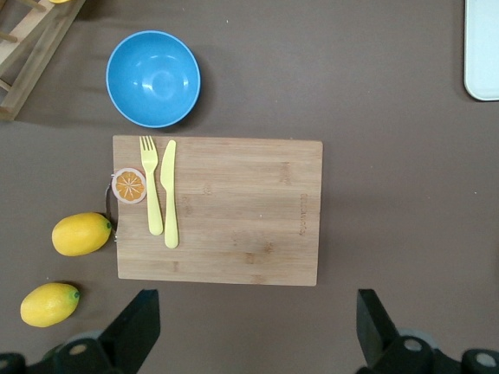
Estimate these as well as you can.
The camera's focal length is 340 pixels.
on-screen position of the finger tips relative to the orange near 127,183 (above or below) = below
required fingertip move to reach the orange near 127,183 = left 0.231 metres, up 0.009 metres, forward 0.366 metres
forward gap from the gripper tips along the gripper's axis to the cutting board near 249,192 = 0.366 metres
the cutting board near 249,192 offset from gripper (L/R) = left 0.039 metres
